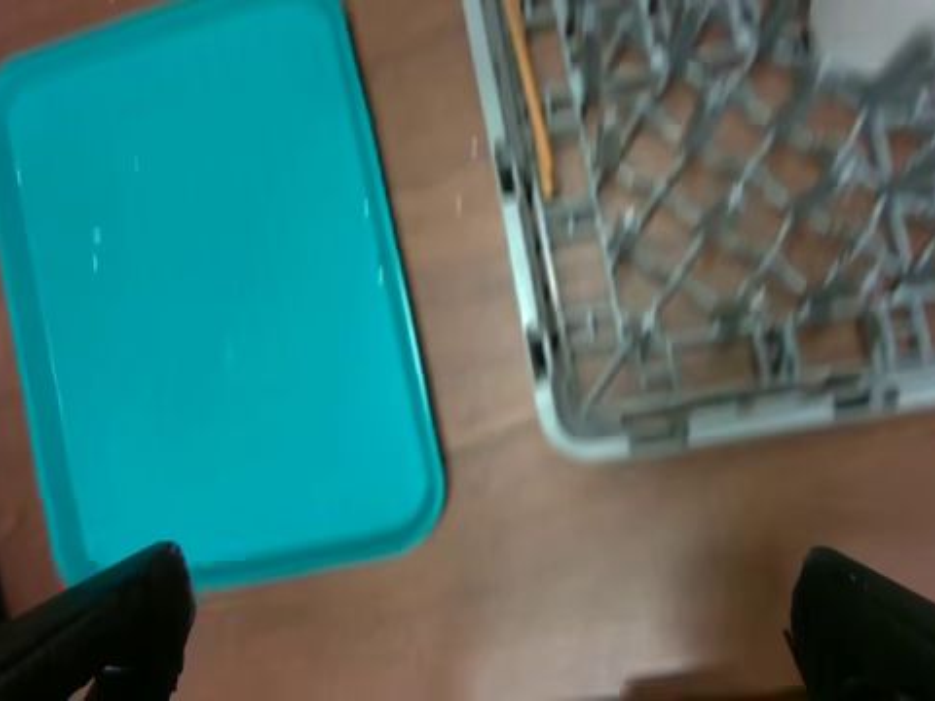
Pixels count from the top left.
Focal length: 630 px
[INFO] left or right from the fingertips to the rack located at (748, 254): right
[INFO] the rack located at (748, 254) along-axis distance ahead of gripper: 30.4 cm
